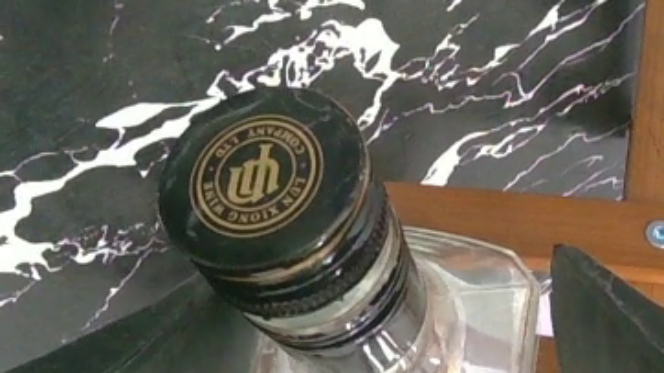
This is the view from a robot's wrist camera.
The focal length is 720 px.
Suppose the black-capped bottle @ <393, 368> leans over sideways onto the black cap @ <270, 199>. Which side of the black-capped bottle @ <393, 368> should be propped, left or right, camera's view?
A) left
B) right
A)
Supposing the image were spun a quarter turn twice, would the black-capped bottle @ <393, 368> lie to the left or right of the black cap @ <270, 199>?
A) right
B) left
B)
